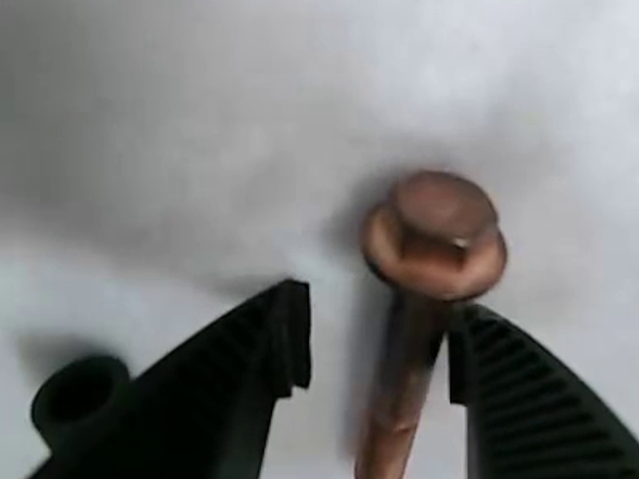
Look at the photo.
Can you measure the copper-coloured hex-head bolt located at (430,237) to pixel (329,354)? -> 0.041 m
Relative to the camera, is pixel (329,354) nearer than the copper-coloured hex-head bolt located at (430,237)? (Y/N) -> N
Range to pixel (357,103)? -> 0.112 m
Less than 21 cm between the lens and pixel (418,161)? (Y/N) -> Y
